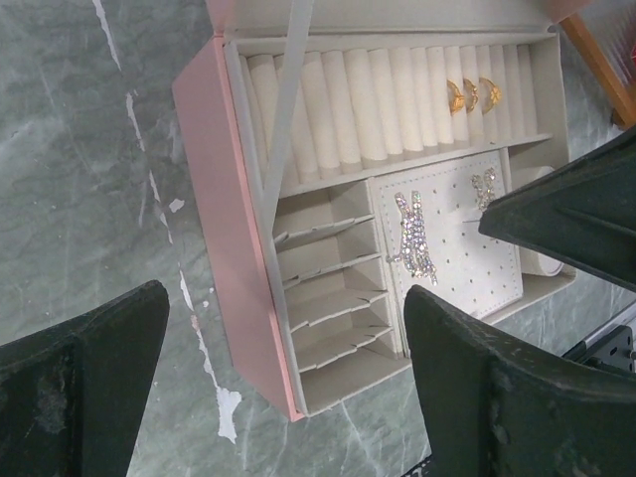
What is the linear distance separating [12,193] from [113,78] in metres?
0.077

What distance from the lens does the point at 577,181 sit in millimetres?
193

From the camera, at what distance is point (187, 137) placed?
0.756 feet

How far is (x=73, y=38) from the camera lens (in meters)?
0.208

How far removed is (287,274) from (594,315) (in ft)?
1.386

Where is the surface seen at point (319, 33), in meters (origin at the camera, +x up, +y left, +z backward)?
(0.091, -0.001, -0.190)

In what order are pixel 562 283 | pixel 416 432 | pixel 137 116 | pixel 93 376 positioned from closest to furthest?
1. pixel 93 376
2. pixel 137 116
3. pixel 562 283
4. pixel 416 432

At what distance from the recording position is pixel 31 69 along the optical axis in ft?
0.655

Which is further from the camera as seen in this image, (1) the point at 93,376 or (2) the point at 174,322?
(2) the point at 174,322

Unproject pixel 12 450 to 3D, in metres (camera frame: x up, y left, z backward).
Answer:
(-0.035, 0.050, -0.067)

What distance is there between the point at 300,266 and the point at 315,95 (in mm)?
87

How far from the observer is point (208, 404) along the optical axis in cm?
25.6

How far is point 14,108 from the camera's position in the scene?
0.647ft

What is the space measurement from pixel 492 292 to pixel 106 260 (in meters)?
0.223

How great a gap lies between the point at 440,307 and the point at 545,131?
0.231m

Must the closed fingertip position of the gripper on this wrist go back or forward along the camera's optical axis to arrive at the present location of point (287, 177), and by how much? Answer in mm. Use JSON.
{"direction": "forward", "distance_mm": 47}

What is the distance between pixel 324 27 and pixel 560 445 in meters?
0.180

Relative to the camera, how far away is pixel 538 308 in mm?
429

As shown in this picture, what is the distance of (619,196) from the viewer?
0.186 metres

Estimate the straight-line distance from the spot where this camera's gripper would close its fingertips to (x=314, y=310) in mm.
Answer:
66

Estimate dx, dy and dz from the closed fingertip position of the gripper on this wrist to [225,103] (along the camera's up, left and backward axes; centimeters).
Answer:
(7.2, 2.5, -2.1)

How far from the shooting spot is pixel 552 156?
294 millimetres

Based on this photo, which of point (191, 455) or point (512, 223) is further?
point (191, 455)

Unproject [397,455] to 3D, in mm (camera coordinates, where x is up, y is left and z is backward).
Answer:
(-173, -63, -341)

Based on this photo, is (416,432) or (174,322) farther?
(416,432)

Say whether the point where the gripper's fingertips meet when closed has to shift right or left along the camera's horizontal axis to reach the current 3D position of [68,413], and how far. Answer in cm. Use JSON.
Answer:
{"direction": "left", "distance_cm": 3.9}

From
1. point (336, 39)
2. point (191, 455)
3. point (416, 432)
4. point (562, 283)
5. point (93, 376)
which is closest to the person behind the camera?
point (93, 376)
